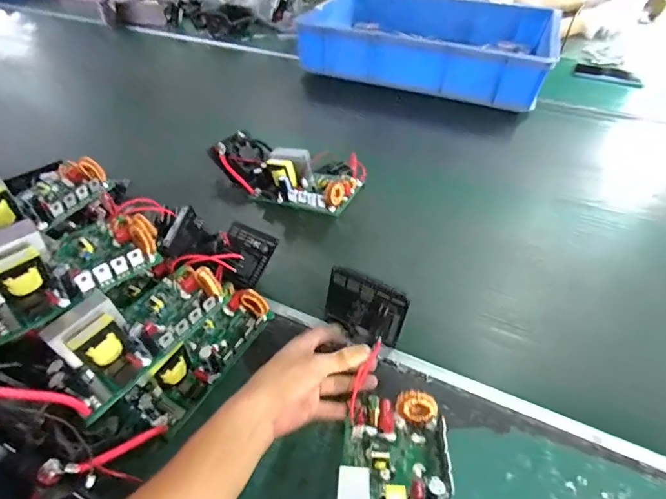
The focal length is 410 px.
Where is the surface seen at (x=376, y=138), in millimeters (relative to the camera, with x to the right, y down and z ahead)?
(141, -369, 1377)

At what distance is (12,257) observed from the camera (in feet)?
1.291

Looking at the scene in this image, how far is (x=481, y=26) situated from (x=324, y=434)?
49.65 inches

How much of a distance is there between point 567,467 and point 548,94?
1157 mm

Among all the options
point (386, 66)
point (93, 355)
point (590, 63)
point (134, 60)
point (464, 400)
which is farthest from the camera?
point (134, 60)

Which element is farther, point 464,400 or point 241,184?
point 241,184

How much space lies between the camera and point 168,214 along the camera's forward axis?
1.881 ft

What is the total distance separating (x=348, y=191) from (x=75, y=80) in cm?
129.1

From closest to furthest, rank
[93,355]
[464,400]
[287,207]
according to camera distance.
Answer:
[93,355] < [464,400] < [287,207]

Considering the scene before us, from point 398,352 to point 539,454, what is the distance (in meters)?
0.173

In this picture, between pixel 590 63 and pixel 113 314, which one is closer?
pixel 113 314

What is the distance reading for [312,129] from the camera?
1304mm

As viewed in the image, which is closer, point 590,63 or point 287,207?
point 287,207

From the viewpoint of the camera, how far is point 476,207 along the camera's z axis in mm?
1676

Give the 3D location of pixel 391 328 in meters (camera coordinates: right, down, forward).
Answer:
(0.069, 0.095, 0.496)

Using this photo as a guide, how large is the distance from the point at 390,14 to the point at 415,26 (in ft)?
0.279

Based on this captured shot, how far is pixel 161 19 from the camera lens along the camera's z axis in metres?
1.345

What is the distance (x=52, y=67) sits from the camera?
4.386ft

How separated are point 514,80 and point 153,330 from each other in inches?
34.71

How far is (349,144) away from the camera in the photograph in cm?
135.7

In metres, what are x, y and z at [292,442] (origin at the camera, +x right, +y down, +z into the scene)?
(-0.044, 0.204, 0.431)

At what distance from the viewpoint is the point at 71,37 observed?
4.364 ft

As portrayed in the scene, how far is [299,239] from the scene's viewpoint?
65.1cm
